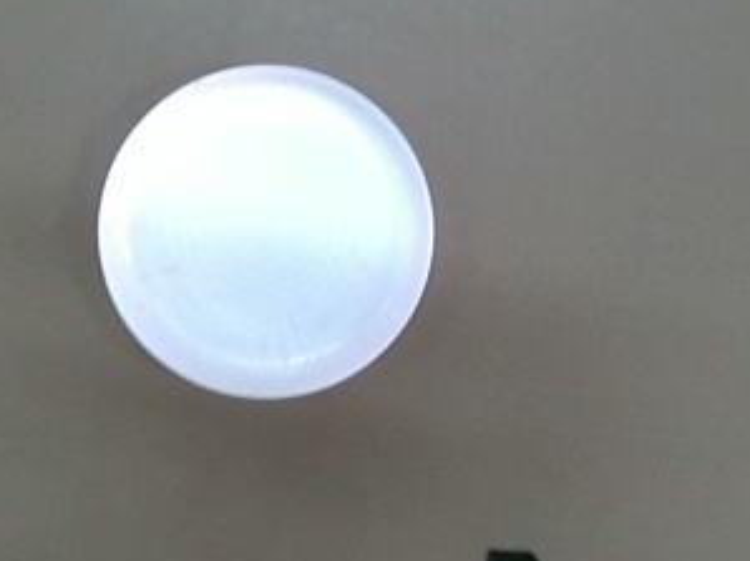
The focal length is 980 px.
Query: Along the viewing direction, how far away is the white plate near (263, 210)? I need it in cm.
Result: The camera is separated from the white plate near (263, 210) by 54.9 cm.
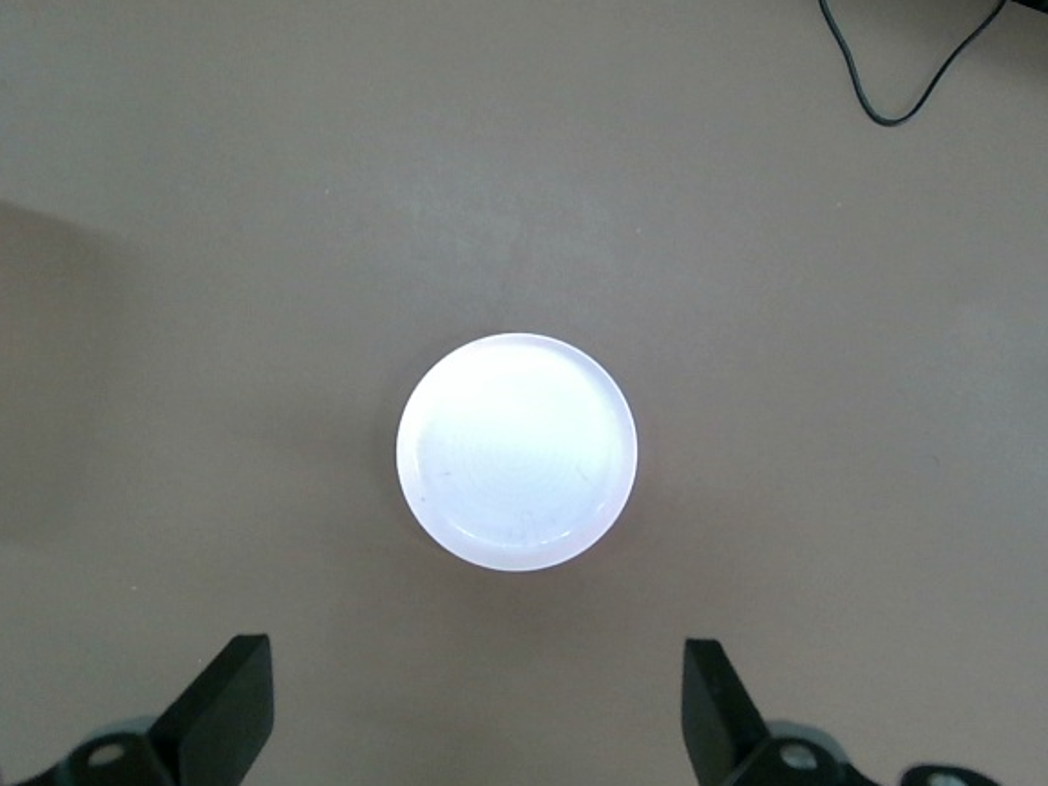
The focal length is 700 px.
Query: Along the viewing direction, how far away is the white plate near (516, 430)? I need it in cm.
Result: The camera is separated from the white plate near (516, 430) by 55.0 cm.
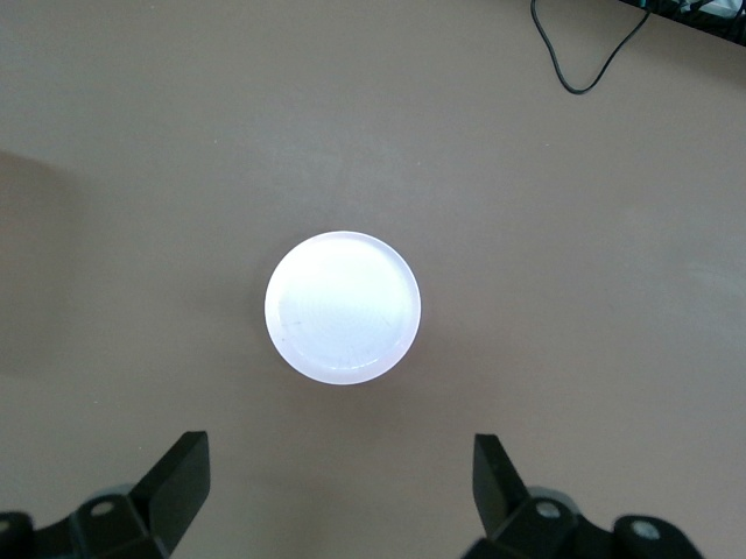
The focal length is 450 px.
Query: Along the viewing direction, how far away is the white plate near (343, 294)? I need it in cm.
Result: The camera is separated from the white plate near (343, 294) by 54.8 cm.
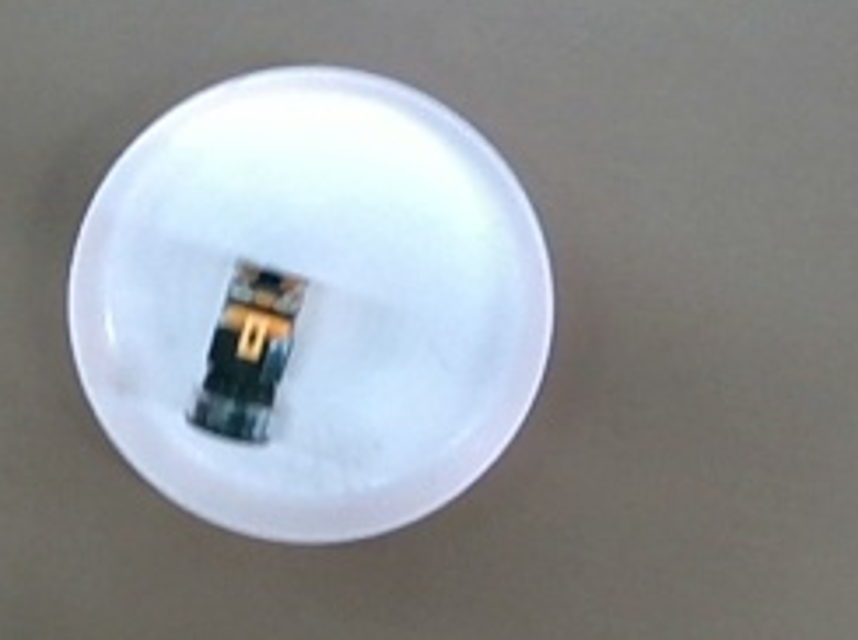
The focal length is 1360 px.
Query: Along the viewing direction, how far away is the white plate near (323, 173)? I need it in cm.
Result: The camera is separated from the white plate near (323, 173) by 52.0 cm.
